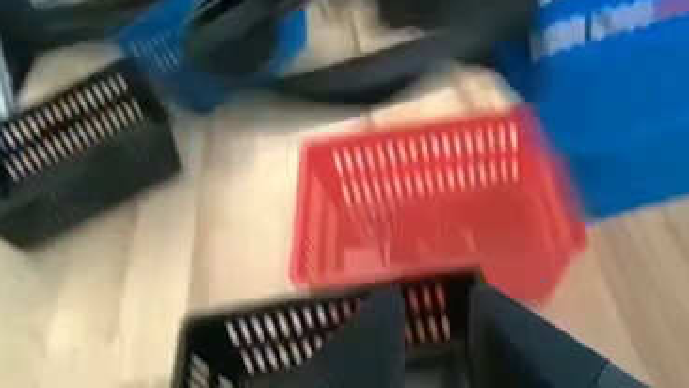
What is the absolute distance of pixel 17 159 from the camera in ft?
1.658

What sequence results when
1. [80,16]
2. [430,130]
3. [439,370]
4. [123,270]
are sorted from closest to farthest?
1. [439,370]
2. [430,130]
3. [123,270]
4. [80,16]

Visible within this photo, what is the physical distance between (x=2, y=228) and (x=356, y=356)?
42.1cm

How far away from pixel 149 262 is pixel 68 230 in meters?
0.083

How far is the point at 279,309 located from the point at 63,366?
0.158 metres

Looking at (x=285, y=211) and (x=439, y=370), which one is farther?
(x=285, y=211)

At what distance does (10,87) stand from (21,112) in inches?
5.40

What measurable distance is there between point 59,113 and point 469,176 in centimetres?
33.1

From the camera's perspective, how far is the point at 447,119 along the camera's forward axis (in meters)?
0.372

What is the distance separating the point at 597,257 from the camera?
346 mm

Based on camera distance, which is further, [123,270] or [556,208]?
[123,270]

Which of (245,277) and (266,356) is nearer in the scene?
(266,356)

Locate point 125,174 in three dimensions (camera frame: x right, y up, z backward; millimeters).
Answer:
(-156, 14, -450)

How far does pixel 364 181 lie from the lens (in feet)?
1.312

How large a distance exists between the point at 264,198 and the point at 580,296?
0.224m

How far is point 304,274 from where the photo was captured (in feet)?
1.057

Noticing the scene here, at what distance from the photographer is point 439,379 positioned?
1.044 ft

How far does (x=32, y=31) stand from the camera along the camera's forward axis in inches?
25.41

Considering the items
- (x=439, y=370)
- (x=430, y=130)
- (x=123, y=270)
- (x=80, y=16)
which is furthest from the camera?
(x=80, y=16)

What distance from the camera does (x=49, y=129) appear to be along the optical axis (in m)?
0.505

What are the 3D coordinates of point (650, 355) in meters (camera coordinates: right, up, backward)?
(0.157, -0.082, -0.300)

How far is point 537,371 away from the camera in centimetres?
7.5

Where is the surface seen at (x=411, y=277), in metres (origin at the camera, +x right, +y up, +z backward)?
(0.034, -0.041, -0.301)
